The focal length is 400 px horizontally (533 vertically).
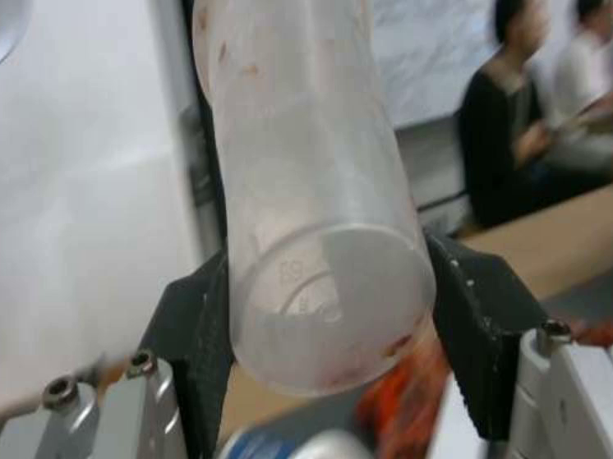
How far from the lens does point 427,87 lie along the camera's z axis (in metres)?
2.55

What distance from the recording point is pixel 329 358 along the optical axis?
104 mm

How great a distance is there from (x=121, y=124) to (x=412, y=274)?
0.58 metres

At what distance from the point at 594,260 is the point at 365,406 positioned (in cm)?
34.2

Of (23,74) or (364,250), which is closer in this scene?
(364,250)

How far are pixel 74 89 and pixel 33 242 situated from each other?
0.18 m

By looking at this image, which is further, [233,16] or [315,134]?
[233,16]

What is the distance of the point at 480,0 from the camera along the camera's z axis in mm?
2568

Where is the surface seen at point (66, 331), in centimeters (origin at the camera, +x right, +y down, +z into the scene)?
(-37.5, 11.9, 60.6)

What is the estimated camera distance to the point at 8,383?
597 mm

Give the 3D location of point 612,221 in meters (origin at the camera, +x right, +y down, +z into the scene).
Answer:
(0.437, -0.009, 0.580)

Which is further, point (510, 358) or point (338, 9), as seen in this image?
point (338, 9)

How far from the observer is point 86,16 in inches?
21.54

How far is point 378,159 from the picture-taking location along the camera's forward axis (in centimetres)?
10.1

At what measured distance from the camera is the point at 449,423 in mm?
308

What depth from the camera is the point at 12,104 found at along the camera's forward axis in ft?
1.79

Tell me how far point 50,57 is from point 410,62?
2.28 metres
